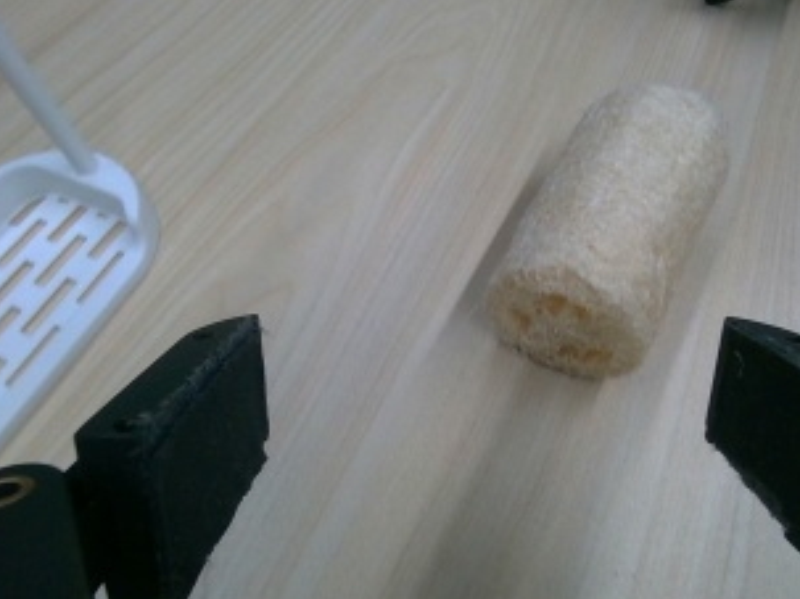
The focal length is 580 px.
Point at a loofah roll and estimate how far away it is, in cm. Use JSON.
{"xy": [611, 233], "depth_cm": 14.5}
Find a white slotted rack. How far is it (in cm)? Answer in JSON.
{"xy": [3, 294], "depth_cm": 18.8}
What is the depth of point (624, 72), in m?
0.248
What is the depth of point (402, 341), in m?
0.184
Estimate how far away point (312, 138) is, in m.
0.227
